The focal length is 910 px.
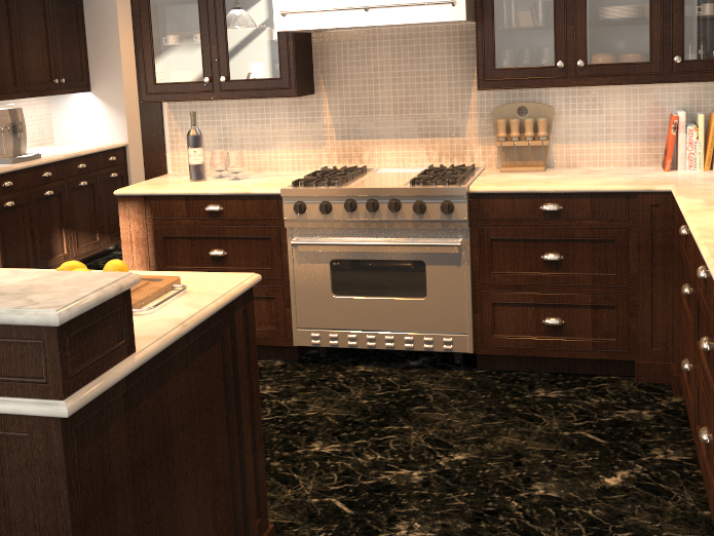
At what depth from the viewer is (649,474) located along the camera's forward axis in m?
3.35

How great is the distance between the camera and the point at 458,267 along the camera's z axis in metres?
4.31

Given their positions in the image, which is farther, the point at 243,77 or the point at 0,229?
the point at 0,229

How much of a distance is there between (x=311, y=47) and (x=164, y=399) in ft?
9.90

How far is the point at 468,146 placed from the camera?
4.78 meters

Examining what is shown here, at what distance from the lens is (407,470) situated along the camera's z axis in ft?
11.4

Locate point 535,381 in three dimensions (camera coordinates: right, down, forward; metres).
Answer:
(0.83, 0.52, 4.29)

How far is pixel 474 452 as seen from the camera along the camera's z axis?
11.8 feet

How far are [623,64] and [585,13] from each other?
0.97 feet

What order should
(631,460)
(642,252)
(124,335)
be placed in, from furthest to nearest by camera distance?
(642,252) > (631,460) > (124,335)

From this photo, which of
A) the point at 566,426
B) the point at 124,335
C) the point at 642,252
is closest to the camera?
the point at 124,335

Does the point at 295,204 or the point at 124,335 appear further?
the point at 295,204

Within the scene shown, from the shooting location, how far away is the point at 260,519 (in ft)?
9.39

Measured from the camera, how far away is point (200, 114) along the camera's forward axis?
16.8ft

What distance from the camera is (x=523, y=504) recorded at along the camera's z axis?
10.5 feet

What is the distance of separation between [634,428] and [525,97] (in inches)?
70.5

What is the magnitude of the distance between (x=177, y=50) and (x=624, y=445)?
9.69ft

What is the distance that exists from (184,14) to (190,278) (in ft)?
8.04

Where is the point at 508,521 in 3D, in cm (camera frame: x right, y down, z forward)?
(50, 83, 309)

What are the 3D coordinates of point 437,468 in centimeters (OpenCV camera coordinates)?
(30, 74, 348)

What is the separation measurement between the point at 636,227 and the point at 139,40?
2.74 meters

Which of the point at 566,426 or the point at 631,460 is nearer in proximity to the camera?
the point at 631,460

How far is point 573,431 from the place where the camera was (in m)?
3.74
